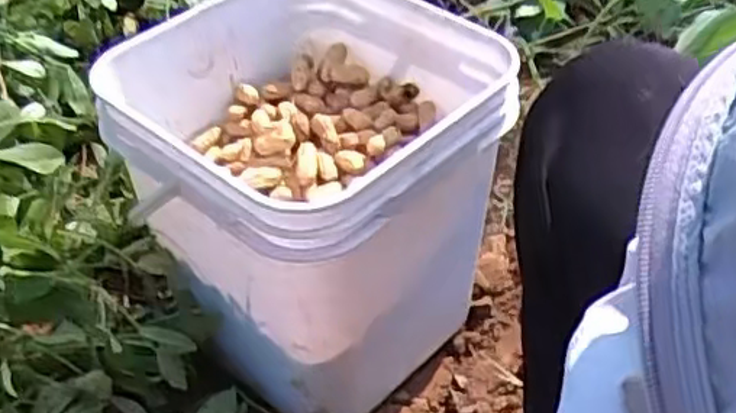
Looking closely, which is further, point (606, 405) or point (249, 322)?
point (249, 322)

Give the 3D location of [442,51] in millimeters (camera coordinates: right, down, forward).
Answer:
(60, -125, 714)

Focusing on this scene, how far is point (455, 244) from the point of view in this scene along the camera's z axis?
0.722 m

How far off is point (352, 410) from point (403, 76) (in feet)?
0.928

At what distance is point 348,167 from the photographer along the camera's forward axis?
2.338 feet

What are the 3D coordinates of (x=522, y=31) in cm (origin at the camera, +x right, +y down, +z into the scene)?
(16.4, -18.6, 94.1)

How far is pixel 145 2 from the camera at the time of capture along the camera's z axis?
1.052 m

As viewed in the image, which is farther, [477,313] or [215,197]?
[477,313]

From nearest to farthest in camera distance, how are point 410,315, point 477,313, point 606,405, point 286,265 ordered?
point 606,405
point 286,265
point 410,315
point 477,313

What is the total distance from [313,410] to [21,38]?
43.4cm

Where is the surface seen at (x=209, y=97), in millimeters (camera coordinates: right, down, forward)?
(-132, -90, 743)

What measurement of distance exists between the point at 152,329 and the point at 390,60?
295mm

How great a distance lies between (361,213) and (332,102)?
0.224 m

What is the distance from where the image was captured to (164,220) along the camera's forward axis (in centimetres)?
66.9

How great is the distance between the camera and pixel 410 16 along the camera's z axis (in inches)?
28.03

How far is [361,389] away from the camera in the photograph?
72.8cm

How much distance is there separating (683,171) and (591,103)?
0.235 m

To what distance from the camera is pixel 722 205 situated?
238 millimetres

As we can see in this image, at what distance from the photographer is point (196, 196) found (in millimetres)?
591

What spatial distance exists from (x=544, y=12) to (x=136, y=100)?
1.561 feet

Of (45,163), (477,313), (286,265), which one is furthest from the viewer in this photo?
(477,313)

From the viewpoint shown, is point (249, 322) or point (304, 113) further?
point (304, 113)

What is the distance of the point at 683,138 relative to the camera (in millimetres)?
260
